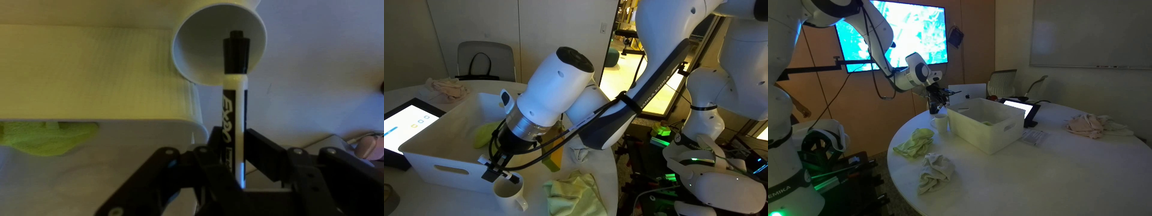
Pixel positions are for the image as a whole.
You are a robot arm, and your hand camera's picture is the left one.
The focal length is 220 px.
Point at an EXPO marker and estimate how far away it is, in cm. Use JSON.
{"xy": [236, 108], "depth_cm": 14.5}
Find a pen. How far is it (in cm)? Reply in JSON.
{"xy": [236, 82], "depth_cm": 14.3}
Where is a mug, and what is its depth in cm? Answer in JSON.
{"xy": [192, 51], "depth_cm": 23.8}
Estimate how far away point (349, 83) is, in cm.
37.5
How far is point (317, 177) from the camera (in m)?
0.094
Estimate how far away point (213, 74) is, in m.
0.228
